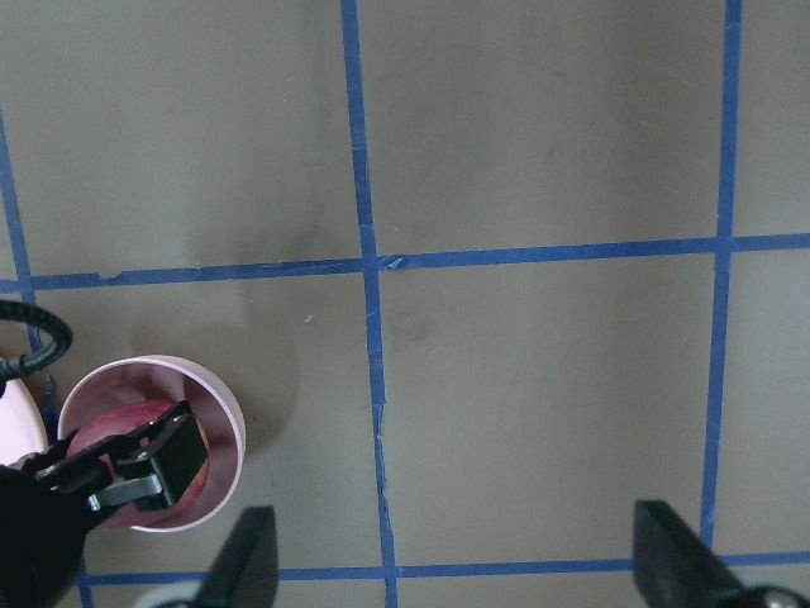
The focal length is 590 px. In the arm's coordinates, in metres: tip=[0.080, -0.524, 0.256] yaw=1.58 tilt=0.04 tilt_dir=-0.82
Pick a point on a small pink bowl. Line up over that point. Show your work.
Small pink bowl: pixel (153, 376)
Going straight down, the gripper lands at: (439, 343)
Error right in the image ≈ -0.192 m
Error up in the image ≈ -0.017 m
Image right, in the arm's axes = (cos(yaw), sin(yaw)) = (cos(1.58), sin(1.58)) = (-0.009, 1.000)
Image up, in the arm's axes = (-sin(yaw), cos(yaw)) = (-1.000, -0.009)
Move = error right × image right + error up × image up = -0.192 × (-0.009, 1.000) + (-0.017) × (-1.000, -0.009) = (0.019, -0.192) m
Goal = tip + move = (0.080, -0.524) + (0.019, -0.192) = (0.099, -0.716) m
Distance to move = √(0.019² + (-0.192)²) = 0.193 m
Lined up before the move (within 0.02 m)? 0.193 ≥ 0.02, so no
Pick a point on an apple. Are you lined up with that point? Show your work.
Apple: pixel (124, 418)
Going straight down, the gripper lands at: (439, 343)
Error right in the image ≈ -0.191 m
Error up in the image ≈ -0.032 m
Image right, in the arm's axes = (cos(yaw), sin(yaw)) = (cos(1.58), sin(1.58)) = (-0.009, 1.000)
Image up, in the arm's axes = (-sin(yaw), cos(yaw)) = (-1.000, -0.009)
Move = error right × image right + error up × image up = -0.191 × (-0.009, 1.000) + (-0.032) × (-1.000, -0.009) = (0.034, -0.191) m
Goal = tip + move = (0.080, -0.524) + (0.034, -0.191) = (0.114, -0.715) m
Distance to move = √(0.034² + (-0.191)²) = 0.194 m
Lined up (within 0.02 m)? 0.194 ≥ 0.02, so no
